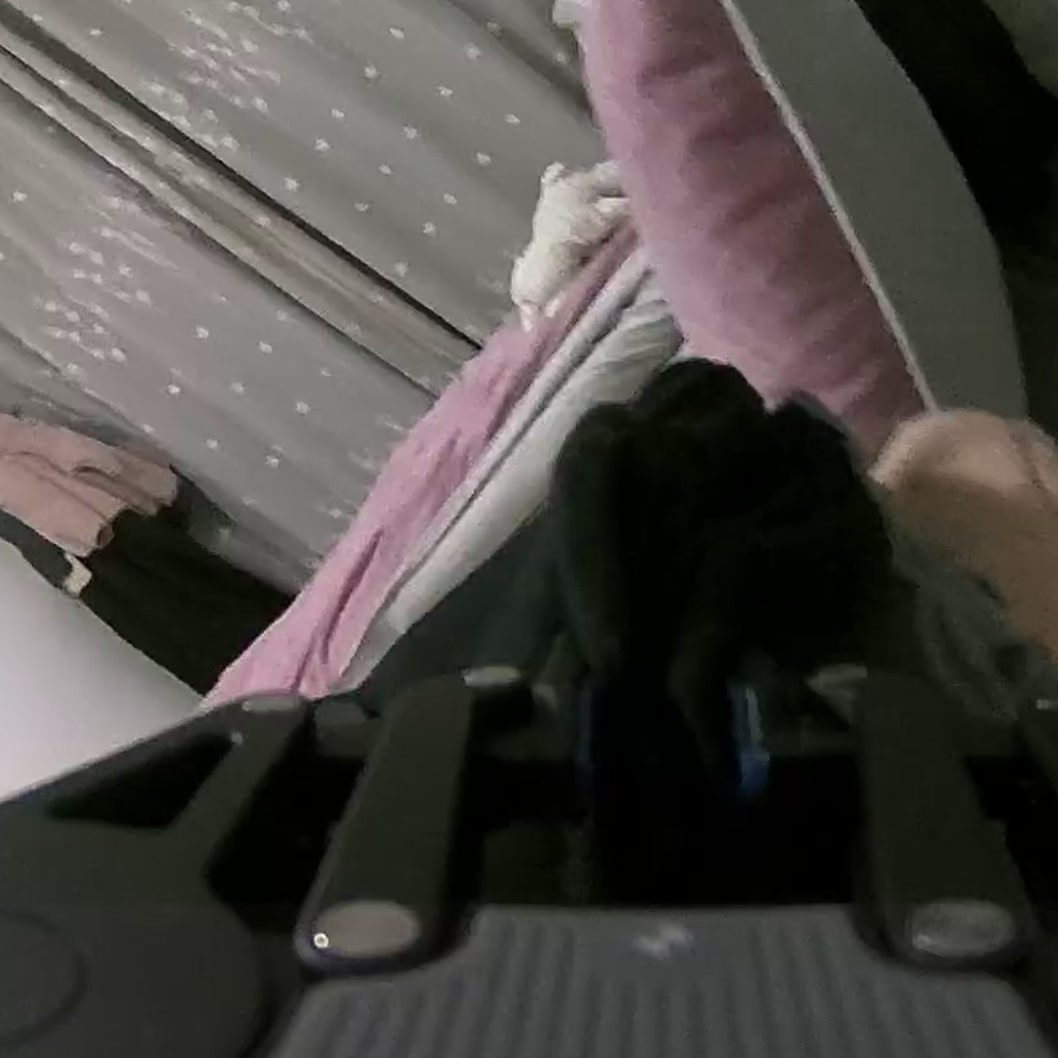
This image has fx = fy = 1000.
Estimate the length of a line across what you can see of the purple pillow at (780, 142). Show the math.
Actual size ≈ 13.5 cm
Edge pixels: (632, 208), (910, 85)
Apparent size = √((910 - 632)² + (208 - 85)²) = 304 px
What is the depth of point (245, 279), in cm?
259.3
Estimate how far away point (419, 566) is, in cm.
129.3
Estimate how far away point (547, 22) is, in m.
2.450
